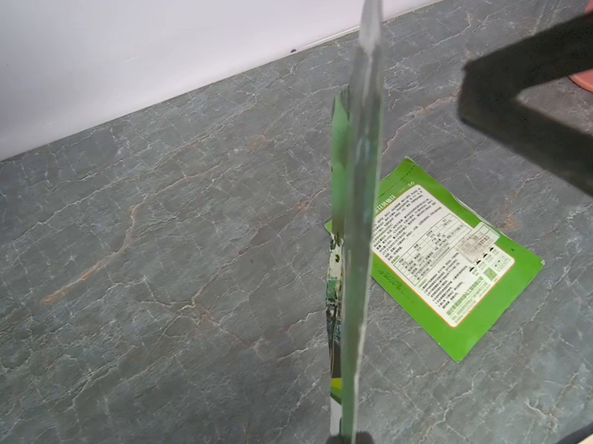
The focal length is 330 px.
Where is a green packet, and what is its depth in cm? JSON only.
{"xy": [448, 266], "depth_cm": 26.7}
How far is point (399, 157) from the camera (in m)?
0.32
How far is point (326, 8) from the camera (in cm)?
40.1
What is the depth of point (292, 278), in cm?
27.5
